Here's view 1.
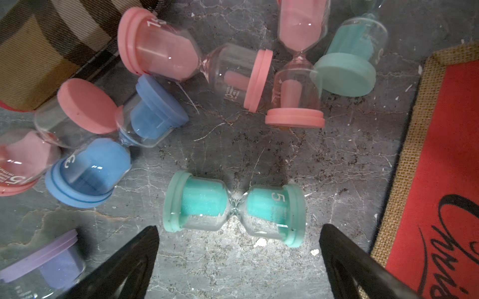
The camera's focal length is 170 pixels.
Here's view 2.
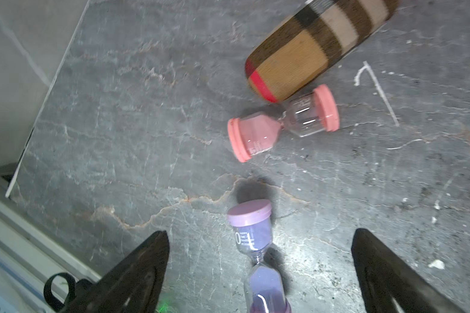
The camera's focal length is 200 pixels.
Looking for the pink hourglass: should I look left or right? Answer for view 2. right
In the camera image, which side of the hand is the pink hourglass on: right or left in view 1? left
